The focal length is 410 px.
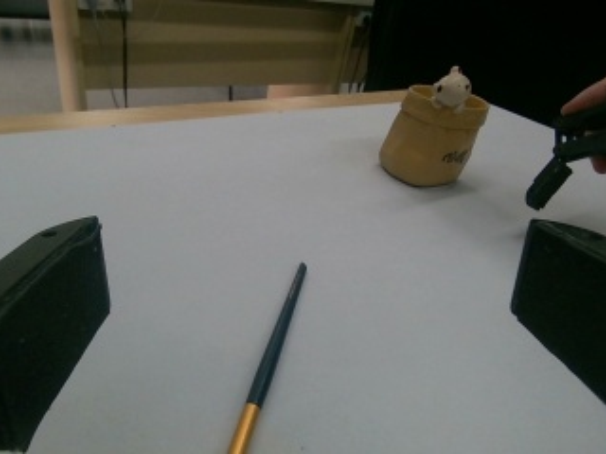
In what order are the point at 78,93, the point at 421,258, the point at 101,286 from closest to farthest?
the point at 101,286 → the point at 421,258 → the point at 78,93

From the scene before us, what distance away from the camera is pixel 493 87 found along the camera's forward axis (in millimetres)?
1200

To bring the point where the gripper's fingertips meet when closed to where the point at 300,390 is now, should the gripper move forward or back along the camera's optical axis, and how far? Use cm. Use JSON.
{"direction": "forward", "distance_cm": 7.9}

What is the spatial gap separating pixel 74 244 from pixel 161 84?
5.496ft

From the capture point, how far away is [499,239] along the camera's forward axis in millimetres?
344

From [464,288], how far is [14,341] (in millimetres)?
270

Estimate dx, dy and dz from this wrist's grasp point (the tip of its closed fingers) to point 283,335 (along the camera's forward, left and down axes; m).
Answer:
(0.098, 0.010, 0.054)

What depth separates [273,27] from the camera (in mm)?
1705

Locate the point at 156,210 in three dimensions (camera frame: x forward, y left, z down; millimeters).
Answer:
(285, 105, -11)

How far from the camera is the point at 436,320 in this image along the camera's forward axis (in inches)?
9.81

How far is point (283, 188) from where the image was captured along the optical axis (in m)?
0.347

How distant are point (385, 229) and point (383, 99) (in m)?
0.453

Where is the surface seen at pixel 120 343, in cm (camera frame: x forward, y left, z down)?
(18.9, 8.7, 5.6)

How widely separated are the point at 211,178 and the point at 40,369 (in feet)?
0.930

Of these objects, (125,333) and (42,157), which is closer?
(125,333)

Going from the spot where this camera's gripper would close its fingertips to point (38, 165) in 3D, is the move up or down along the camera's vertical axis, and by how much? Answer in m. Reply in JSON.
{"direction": "up", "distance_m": 0.050}

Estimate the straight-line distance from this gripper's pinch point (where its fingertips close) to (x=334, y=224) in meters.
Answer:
0.206

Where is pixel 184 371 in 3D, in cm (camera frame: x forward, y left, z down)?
(18.5, 5.5, 6.7)

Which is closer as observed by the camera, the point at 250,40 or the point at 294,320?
the point at 294,320

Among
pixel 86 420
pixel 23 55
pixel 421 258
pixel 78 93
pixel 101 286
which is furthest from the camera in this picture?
pixel 23 55

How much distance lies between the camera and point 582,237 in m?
0.085

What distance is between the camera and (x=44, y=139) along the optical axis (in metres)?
0.341

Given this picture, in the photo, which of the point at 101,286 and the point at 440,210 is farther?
the point at 440,210

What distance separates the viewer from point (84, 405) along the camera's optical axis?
16.1 centimetres

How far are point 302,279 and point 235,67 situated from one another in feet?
5.401

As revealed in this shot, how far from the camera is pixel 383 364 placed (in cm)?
21.4

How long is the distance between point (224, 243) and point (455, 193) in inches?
9.40
